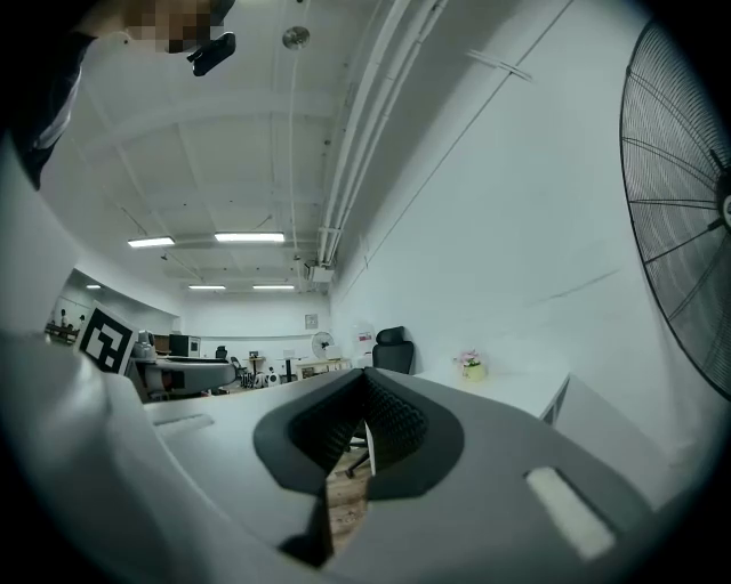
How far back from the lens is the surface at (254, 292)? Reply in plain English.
The surface at (254, 292) lies at roughly 17.7 feet from the camera.
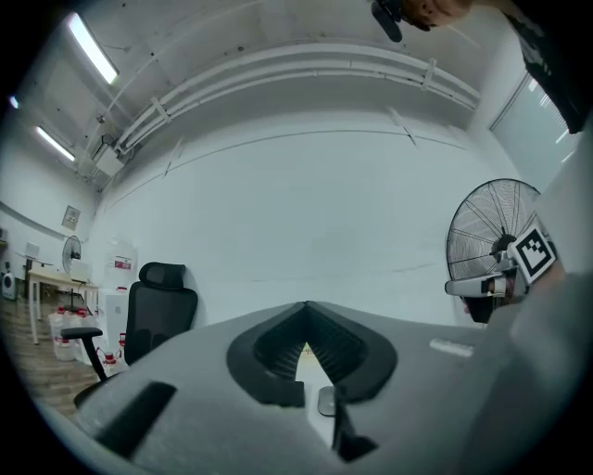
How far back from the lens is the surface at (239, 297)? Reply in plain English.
The surface at (239, 297) lies at roughly 2.2 feet from the camera.
